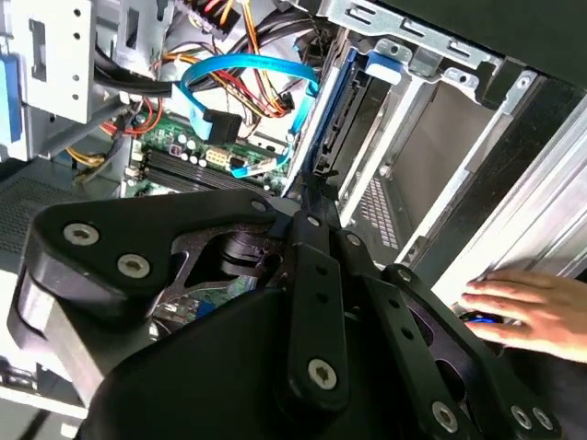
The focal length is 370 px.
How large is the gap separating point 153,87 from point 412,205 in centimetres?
21.4

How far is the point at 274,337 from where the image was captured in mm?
76

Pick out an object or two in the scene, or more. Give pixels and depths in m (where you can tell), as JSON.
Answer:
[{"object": "drive cage", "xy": [430, 118], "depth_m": 0.308}, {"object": "blue data cable", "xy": [246, 62]}, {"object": "disk", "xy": [354, 114], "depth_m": 0.191}]

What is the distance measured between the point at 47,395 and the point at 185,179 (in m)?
0.239

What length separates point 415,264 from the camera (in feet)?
0.707

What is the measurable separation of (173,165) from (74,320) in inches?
12.33

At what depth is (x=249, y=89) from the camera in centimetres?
27.9

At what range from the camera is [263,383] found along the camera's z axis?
65 millimetres

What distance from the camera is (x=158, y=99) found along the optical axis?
0.320m

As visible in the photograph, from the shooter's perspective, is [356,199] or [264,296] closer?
[264,296]

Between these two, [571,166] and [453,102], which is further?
[571,166]

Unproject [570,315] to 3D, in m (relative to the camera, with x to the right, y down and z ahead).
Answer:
(0.285, 0.098, 0.372)

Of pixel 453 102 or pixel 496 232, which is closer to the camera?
pixel 453 102

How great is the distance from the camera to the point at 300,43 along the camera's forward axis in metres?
0.292

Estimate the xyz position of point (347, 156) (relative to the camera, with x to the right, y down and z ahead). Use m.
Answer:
(0.030, -0.036, 0.203)

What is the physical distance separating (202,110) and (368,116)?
0.087 metres

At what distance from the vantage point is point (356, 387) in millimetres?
73

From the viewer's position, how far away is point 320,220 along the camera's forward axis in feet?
0.429
